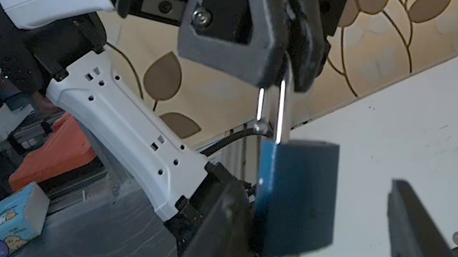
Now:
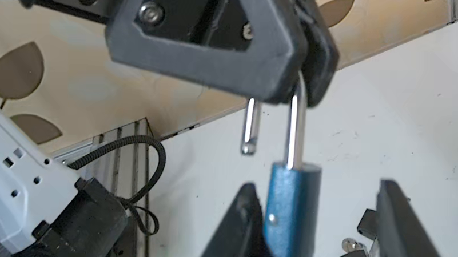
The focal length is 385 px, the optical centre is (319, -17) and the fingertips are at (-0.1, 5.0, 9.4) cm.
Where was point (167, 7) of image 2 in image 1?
[214, 11]
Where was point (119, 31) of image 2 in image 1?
[183, 32]
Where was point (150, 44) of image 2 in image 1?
[199, 42]
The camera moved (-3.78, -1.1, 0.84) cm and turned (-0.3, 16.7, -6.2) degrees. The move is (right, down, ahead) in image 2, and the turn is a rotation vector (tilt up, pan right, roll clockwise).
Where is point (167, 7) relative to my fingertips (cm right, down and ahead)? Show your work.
In image 1: (214, 11)
Lens distortion: small
With the camera's turn undone = (214, 11) rotated by (0.3, -16.7, 6.2) degrees = (76, -7)
Disparity in x = 76 - 167 = -91 px
Pixels from centre = 76 - 319 = -243 px
Depth = (focal length · move right - pixels from centre · move ahead) / disparity = (385 · (-3.78) - (-243) · 0.84) / (-91) = (-1455.3 - (-204.12)) / (-91) = -1251.18 / (-91) = 13.7 cm
Right of the camera = (x - centre x) · depth / focal length = (167 - 319) · 13.7 / 385 = -5.4 cm
Down from the camera = (y - centre y) · depth / focal length = (7 - (-17)) · 13.7 / 385 = 0.9 cm
Offset = (right, down, depth) - fingertips = (-5.4, 0.9, 13.7) - (-0.1, 5.0, 9.4) = (-5.3, -4.1, 4.3) cm
Between the fingers? no
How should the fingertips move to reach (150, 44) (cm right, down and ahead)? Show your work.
In image 1: (199, 42)
Lens distortion: small
With the camera's turn undone = (199, 42) rotated by (0.3, -16.7, 6.2) degrees = (53, 27)
Disparity in x = 53 - 150 = -97 px
Pixels from centre = 53 - 319 = -266 px
Depth = (focal length · move right - pixels from centre · move ahead) / disparity = (385 · (-3.78) - (-266) · 0.84) / (-97) = (-1455.3 - (-223.44)) / (-97) = -1231.86 / (-97) = 12.7 cm
Right of the camera = (x - centre x) · depth / focal length = (150 - 319) · 12.7 / 385 = -5.6 cm
Down from the camera = (y - centre y) · depth / focal length = (44 - (-17)) · 12.7 / 385 = 2.0 cm
Offset = (right, down, depth) - fingertips = (-5.6, 2.0, 12.7) - (-0.1, 5.0, 9.4) = (-5.5, -3.0, 3.3) cm
Between the fingers? no
